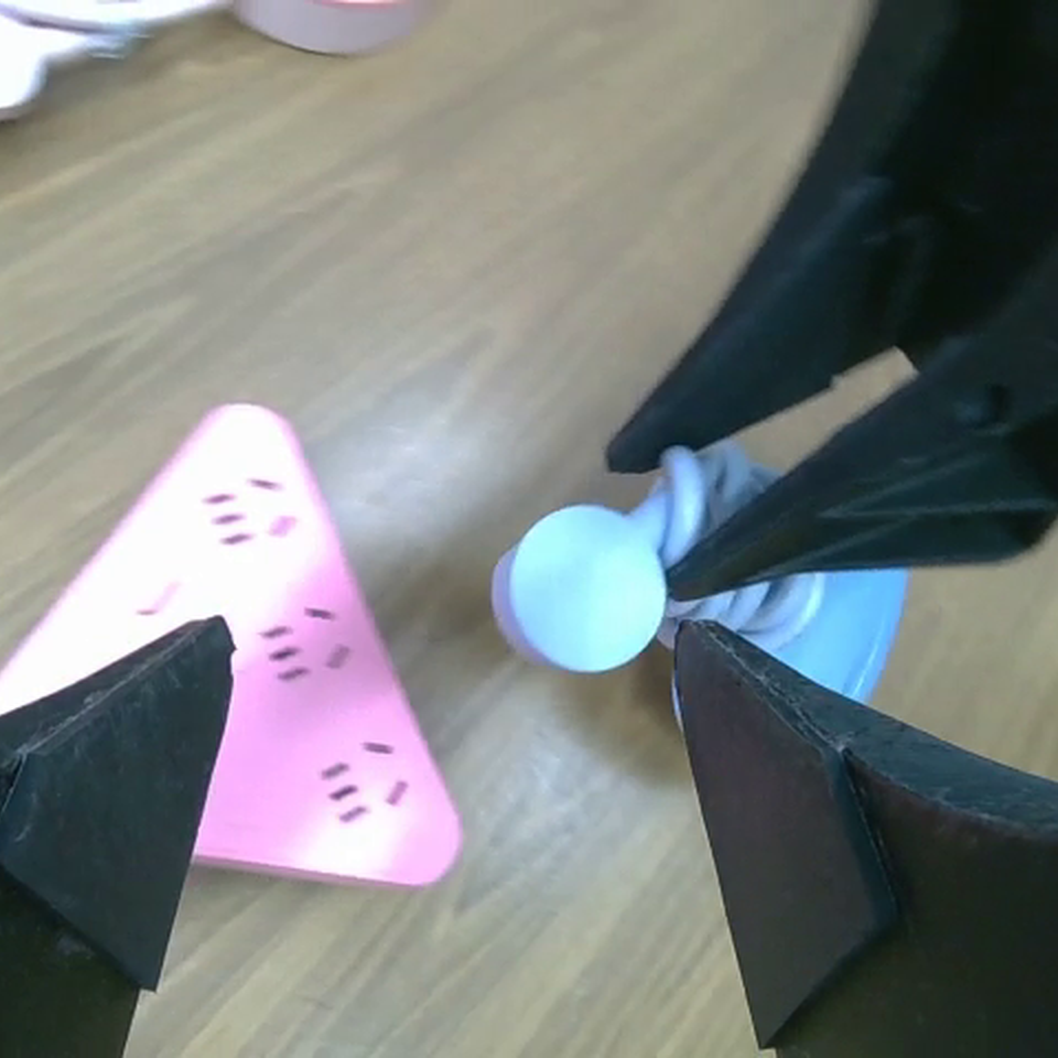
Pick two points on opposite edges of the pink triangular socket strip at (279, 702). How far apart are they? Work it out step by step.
Physical span ≈ 12.8 cm
Opposite edges: (97, 555), (459, 847)
Apparent span = sqrt((459 - 97)^2 + (847 - 555)^2) = 465 px
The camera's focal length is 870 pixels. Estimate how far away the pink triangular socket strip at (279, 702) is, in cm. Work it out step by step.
Depth = focal length * physical span / apparent span = 870 * 12.8 / 465 = 23.9 cm
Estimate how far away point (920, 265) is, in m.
0.181
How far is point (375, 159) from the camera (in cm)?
32.9
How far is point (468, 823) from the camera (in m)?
0.279
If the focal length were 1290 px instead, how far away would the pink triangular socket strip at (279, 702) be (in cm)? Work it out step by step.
Depth = focal length * physical span / apparent span = 1290 * 12.8 / 465 = 35.5 cm
